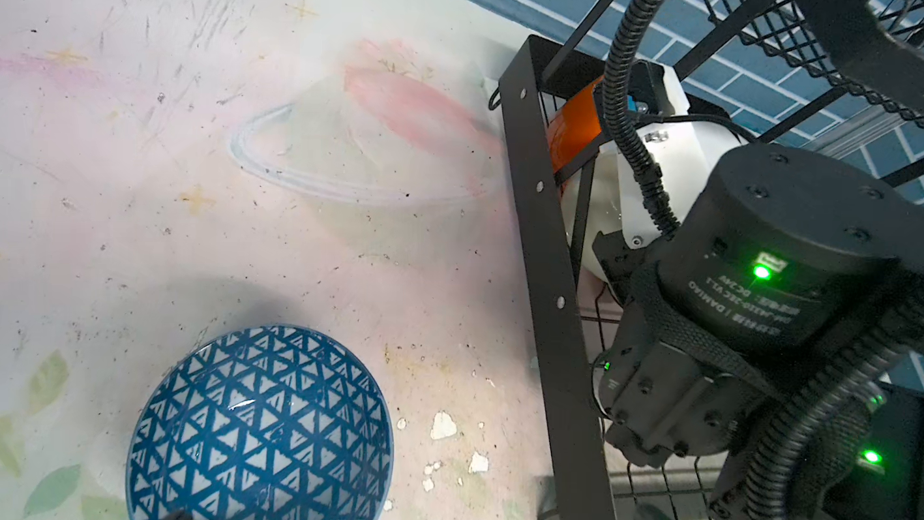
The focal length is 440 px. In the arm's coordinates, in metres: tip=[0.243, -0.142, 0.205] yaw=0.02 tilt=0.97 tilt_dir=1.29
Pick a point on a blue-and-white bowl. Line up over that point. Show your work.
Blue-and-white bowl: pixel (261, 455)
Going straight down, the gripper lands at: (287, 498)
Offset right in the image ≈ -0.016 m
Offset up in the image ≈ 0.020 m
Image right, in the arm's axes = (cos(yaw), sin(yaw)) = (cos(0.02), sin(0.02)) = (1.000, 0.020)
Image up, in the arm's axes = (-sin(yaw), cos(yaw)) = (-0.020, 1.000)
Move = offset right × image right + offset up × image up = -0.016 × (1.000, 0.020) + 0.020 × (-0.020, 1.000) = (-0.016, 0.020) m
New position = tip + move = (0.243, -0.142) + (-0.016, 0.020) = (0.227, -0.122) m
Distance to move = √((-0.016)² + 0.020²) = 0.026 m
Lined up before moving (within 0.02 m)? 0.026 ≥ 0.02, so no
